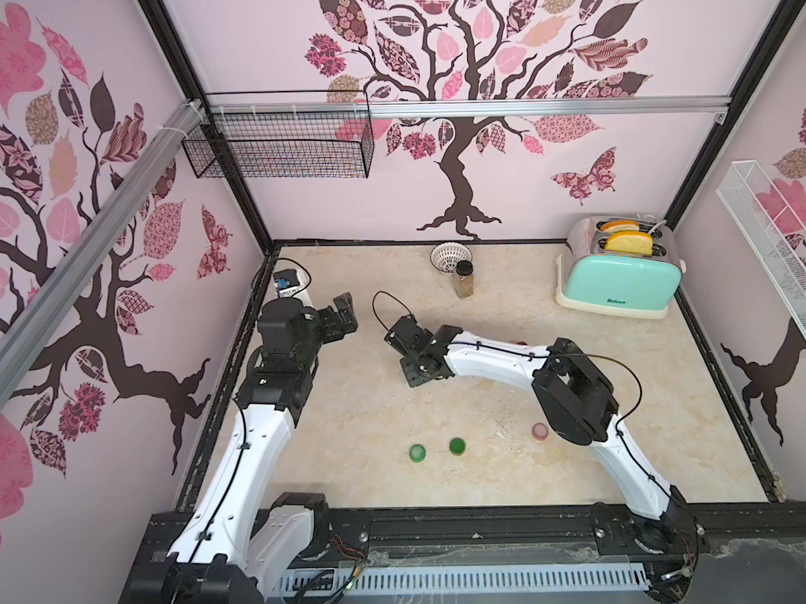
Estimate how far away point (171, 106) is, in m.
0.860
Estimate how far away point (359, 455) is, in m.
0.850
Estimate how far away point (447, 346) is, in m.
0.694
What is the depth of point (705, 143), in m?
1.018
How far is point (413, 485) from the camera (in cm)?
81.5
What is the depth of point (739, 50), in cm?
88.0
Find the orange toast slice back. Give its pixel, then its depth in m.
(615, 225), 0.985 m
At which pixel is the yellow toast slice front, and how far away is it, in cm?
(635, 243), 95.3 cm
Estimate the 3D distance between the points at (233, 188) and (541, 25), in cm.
82.4
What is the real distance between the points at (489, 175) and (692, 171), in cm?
52.3
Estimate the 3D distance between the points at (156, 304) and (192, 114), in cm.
39.8
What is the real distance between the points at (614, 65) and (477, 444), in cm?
85.9
